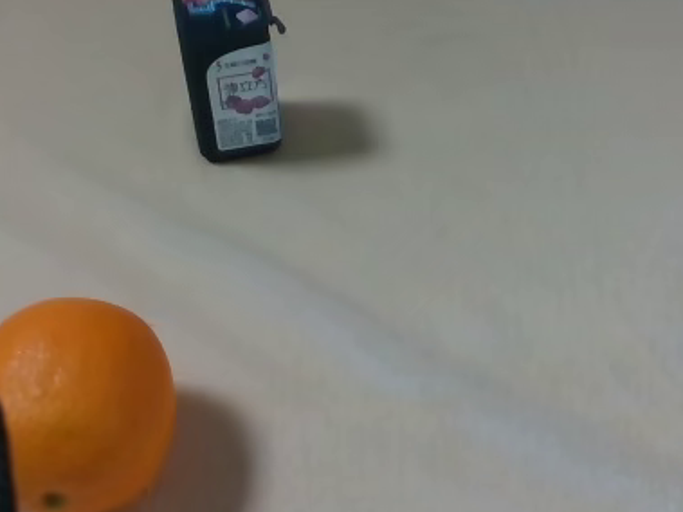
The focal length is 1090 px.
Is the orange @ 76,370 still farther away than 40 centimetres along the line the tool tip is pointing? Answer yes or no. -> No.
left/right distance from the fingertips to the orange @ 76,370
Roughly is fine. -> Left: 10 centimetres.
